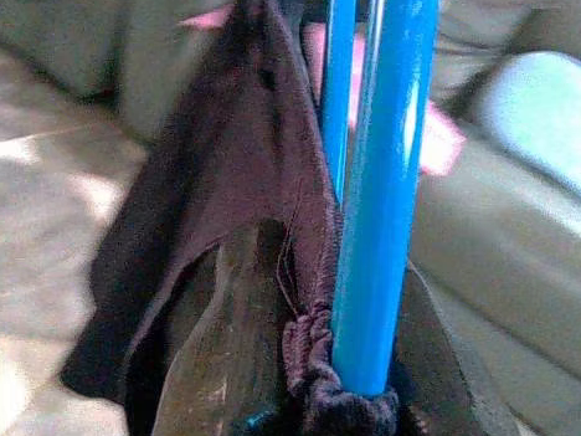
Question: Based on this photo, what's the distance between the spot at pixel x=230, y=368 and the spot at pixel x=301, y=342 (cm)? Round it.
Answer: ~1 centimetre

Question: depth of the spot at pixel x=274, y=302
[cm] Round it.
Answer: It's 7 centimetres away.

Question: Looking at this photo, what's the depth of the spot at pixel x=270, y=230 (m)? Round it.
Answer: Depth: 0.08 metres.

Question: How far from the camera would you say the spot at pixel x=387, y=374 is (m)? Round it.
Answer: Maybe 0.06 metres.

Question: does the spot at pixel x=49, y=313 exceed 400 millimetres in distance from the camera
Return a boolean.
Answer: true

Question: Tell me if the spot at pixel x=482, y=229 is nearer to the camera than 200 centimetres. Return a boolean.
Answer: true

